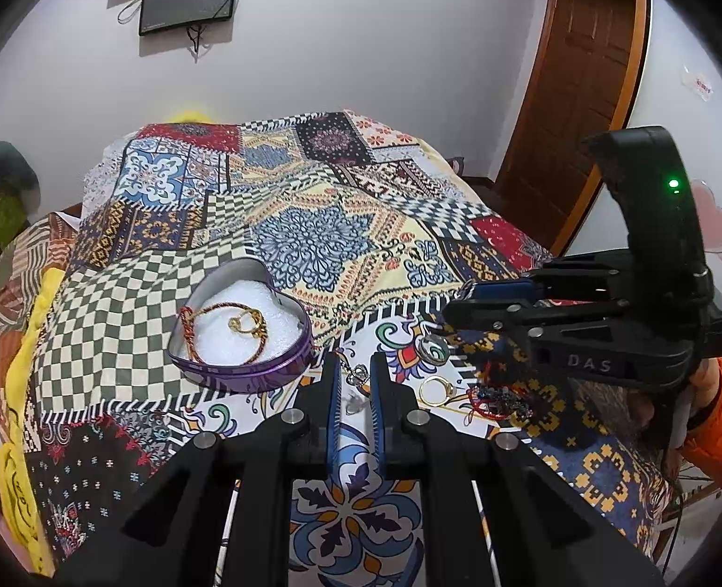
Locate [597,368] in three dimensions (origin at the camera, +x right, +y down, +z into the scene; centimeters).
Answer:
(9.7, 3.1, 8.5)

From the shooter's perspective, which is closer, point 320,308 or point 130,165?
point 320,308

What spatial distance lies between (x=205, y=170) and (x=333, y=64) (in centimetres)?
106.3

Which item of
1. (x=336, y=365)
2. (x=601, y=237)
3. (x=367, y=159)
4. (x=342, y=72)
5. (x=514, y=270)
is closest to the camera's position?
(x=336, y=365)

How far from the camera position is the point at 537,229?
1648 millimetres

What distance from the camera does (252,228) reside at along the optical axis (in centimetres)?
29.6

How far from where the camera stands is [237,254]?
0.253m

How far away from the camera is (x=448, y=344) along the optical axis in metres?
0.187

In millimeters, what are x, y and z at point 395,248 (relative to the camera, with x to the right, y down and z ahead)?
(31, -40, 250)

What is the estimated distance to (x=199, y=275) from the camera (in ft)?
0.773

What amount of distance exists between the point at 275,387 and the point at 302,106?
4.511 feet

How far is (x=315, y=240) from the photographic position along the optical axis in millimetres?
276

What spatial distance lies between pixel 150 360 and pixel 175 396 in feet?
0.138

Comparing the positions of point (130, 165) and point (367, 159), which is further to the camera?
point (367, 159)

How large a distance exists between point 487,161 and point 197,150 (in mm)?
2117

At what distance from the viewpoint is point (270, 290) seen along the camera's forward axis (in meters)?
0.207

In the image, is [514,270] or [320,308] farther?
[514,270]

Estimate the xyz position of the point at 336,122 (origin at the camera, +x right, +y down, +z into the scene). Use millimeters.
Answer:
(-60, -436, 641)

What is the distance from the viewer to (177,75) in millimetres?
751

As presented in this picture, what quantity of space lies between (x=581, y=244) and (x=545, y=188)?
0.793 metres

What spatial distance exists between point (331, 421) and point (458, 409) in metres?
0.101

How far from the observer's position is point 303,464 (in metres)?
0.066

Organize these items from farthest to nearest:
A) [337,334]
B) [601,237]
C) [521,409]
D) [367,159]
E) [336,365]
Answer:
1. [601,237]
2. [367,159]
3. [337,334]
4. [521,409]
5. [336,365]
